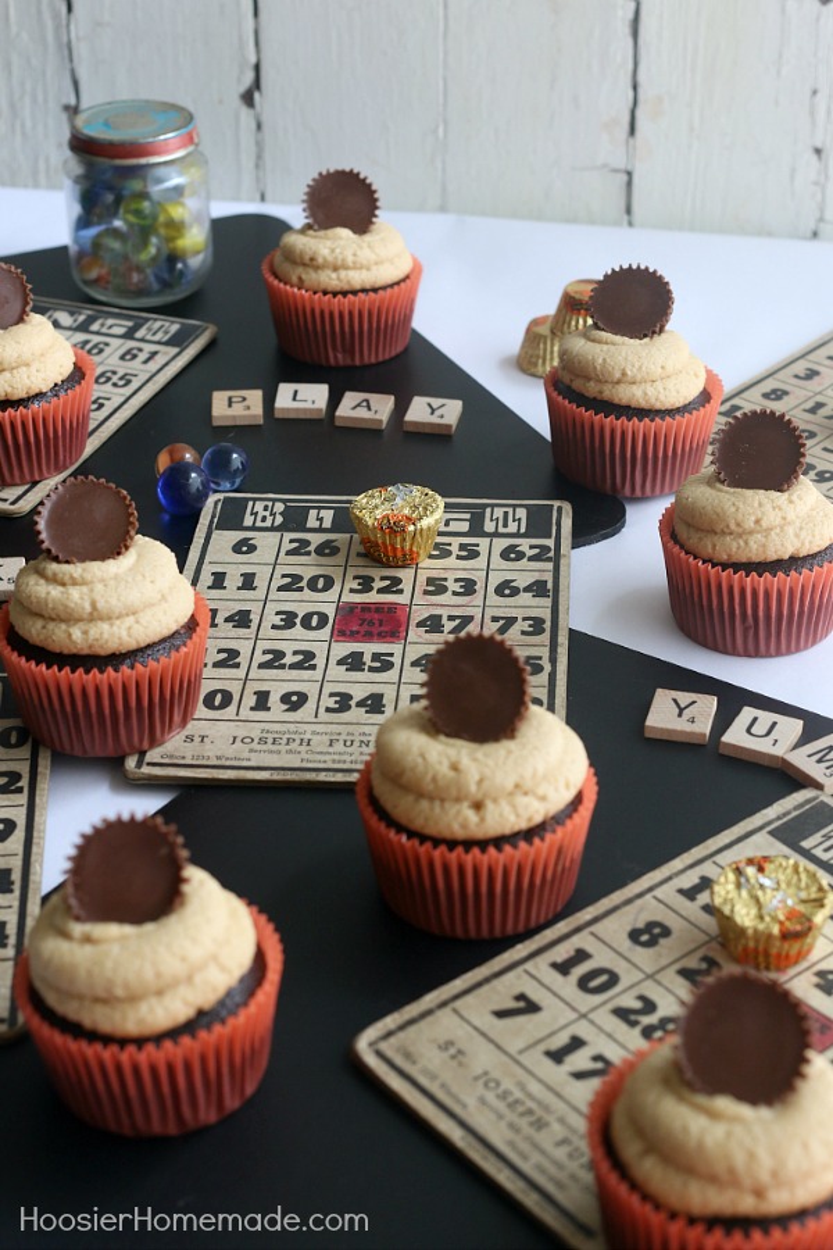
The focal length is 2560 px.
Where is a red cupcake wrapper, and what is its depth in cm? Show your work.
Position in the image: (161, 1065)
Opposite edges: (56, 1085), (270, 1038)
Span in the image = sqrt((270 - 56)^2 + (1085 - 1038)^2) = 219 px
True span ≈ 5.5 cm
Depth = focal length * true span / span in the image = 2560 * 5.5 / 219 = 64.3 cm
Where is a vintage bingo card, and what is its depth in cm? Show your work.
Position in the image: (350, 628)
Opposite edges: (125, 761), (567, 545)
Span in the image = sqrt((567 - 125)^2 + (761 - 545)^2) = 492 px
True span ≈ 16.1 cm
Depth = focal length * true span / span in the image = 2560 * 16.1 / 492 = 83.8 cm
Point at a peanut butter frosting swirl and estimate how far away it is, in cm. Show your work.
Position in the image: (143, 960)
Opposite edges: (32, 982), (254, 938)
Span in the image = sqrt((254 - 32)^2 + (982 - 938)^2) = 226 px
True span ≈ 5.6 cm
Depth = focal length * true span / span in the image = 2560 * 5.6 / 226 = 63.4 cm
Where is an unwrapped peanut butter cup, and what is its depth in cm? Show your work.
Position in the image: (743, 1038)
Opposite edges: (679, 1022), (807, 1054)
Span in the image = sqrt((807 - 679)^2 + (1054 - 1022)^2) = 132 px
True span ≈ 3.1 cm
Depth = focal length * true span / span in the image = 2560 * 3.1 / 132 = 60.1 cm
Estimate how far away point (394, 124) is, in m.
1.22
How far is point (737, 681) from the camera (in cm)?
81.8
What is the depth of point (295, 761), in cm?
76.7
